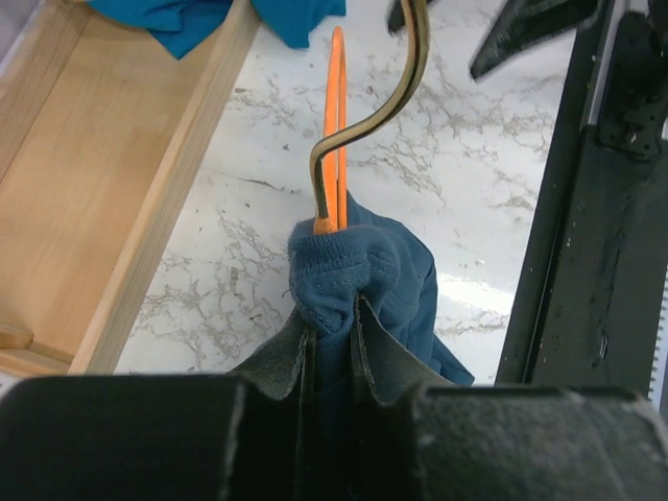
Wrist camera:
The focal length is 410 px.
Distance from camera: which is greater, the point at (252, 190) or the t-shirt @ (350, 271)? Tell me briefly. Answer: The point at (252, 190) is the farther one.
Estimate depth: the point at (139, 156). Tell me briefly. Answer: Somewhere near 48.8 centimeters.
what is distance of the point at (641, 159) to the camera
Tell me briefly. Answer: Looks like 47.0 centimeters.
